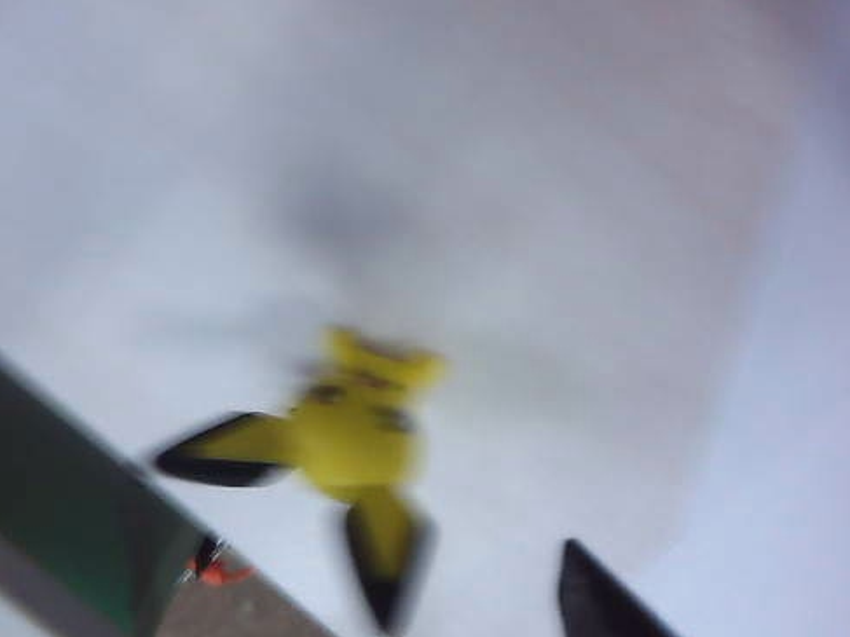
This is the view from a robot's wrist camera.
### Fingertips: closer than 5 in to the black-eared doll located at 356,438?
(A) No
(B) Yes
B

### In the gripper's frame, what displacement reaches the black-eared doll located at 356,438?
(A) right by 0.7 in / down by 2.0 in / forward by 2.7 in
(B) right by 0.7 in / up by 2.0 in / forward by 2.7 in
A

